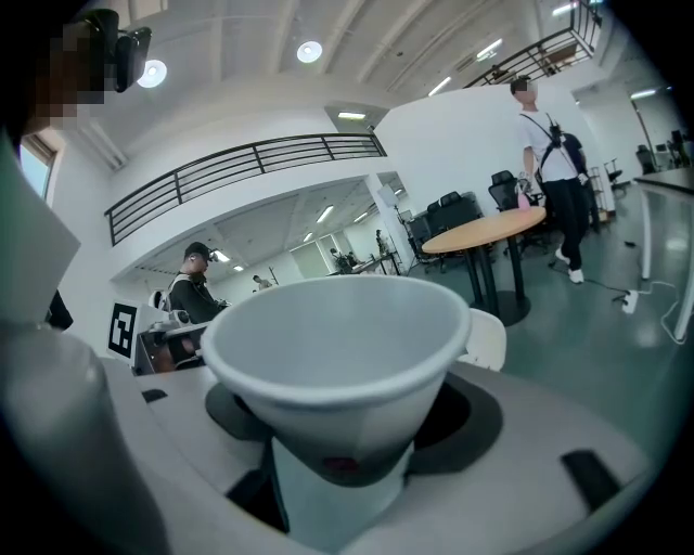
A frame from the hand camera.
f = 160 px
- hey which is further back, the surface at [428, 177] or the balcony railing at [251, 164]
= surface at [428, 177]
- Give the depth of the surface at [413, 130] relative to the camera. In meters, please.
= 2.66
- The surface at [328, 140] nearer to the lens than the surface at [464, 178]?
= no
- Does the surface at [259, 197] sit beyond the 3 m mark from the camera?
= no
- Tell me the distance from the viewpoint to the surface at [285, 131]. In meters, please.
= 2.72
